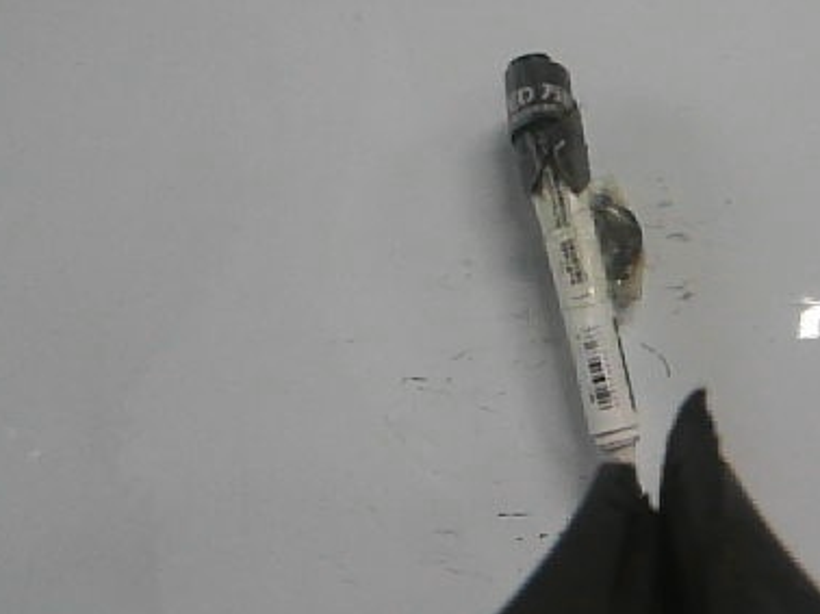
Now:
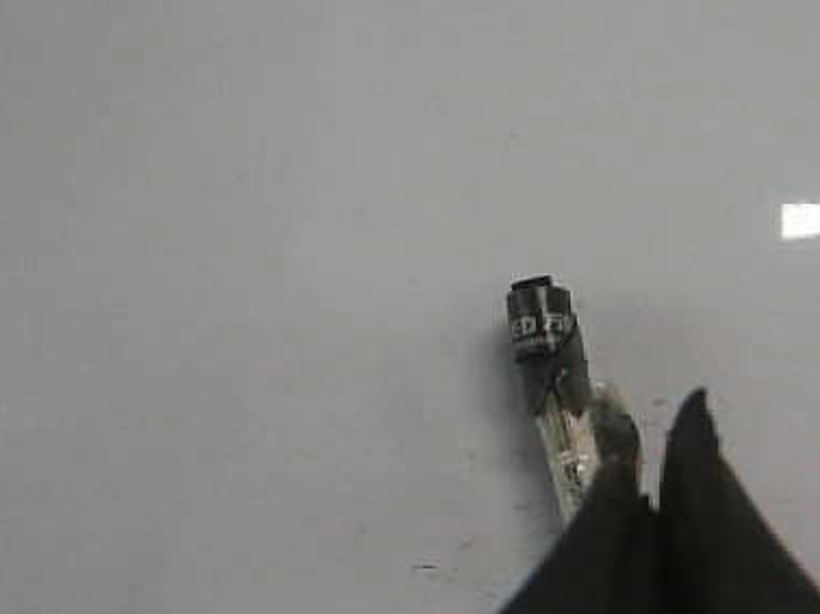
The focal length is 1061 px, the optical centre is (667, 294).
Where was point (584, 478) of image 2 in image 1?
[582, 256]
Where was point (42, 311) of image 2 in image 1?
[30, 119]
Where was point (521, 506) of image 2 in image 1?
[518, 314]
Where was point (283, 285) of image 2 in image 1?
[276, 89]
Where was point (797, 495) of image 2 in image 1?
[810, 299]
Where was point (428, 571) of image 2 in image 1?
[418, 384]
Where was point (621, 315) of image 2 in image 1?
[623, 115]
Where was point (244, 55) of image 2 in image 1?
out of view
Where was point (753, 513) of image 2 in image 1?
on the gripper
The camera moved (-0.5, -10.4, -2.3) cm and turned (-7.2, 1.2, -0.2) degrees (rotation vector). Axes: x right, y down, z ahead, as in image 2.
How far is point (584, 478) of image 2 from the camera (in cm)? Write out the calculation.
Same point in image 1: (582, 256)
Lens distortion: small
Without the rotation = (582, 256) rotated by (7.2, -1.2, 0.2) degrees = (559, 121)
Parallax in y = 121 - 478 = -357 px
Pixels from centre = 121 - 294 = -173 px
Depth = (focal length * move down - pixels from centre * move ahead) / parallax = (1061 * (-10.4) - (-173) * (-2.3)) / (-357) = (-11034.4 - 397.9) / (-357) = -11432.3 / (-357) = 32.0 cm
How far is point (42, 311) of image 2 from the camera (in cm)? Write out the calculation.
Same point in image 1: (30, 119)
Lens distortion: small
Without the rotation = (30, 119) rotated by (7.2, -1.2, 0.2) degrees = (-19, -27)
Parallax in y = -27 - 311 = -338 px
Pixels from centre = -27 - 294 = -321 px
Depth = (focal length * move down - pixels from centre * move ahead) / parallax = (1061 * (-10.4) - (-321) * (-2.3)) / (-338) = (-11034.4 - 738.3) / (-338) = -11772.7 / (-338) = 34.8 cm
